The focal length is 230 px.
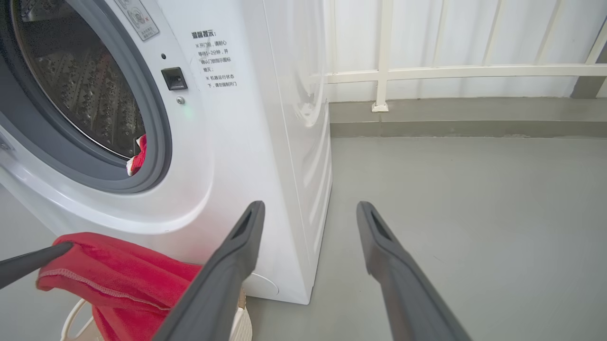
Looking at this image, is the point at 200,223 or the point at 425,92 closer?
the point at 200,223

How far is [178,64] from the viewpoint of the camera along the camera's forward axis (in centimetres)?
23.4

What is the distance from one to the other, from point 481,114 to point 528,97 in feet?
1.150

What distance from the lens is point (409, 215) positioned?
69.4cm

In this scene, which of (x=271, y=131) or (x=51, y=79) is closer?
(x=271, y=131)

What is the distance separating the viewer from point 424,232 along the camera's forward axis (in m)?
0.640

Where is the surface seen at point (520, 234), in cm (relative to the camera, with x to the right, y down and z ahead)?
(57.6, 11.9, 59.1)

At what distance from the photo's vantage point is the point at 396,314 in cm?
6.6

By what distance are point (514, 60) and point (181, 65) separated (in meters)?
1.338

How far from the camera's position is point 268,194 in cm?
29.9

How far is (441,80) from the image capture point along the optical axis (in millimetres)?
1123

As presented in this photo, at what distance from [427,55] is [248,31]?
3.746 feet

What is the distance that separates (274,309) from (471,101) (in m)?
1.262

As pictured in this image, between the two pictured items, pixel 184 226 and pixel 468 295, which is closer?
pixel 184 226

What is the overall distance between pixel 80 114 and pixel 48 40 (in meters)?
0.159

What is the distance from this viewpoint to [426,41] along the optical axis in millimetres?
1004

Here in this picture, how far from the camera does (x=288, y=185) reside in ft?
1.029

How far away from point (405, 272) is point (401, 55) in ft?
4.109

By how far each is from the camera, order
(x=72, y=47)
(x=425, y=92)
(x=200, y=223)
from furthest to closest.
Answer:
(x=425, y=92), (x=72, y=47), (x=200, y=223)

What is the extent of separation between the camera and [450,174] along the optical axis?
0.819m

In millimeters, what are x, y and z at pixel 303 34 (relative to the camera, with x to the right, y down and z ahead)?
(1, -241, 356)

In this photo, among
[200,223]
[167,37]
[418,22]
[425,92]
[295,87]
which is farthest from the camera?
[425,92]

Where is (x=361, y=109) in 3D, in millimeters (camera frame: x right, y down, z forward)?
(296, -403, 1171)
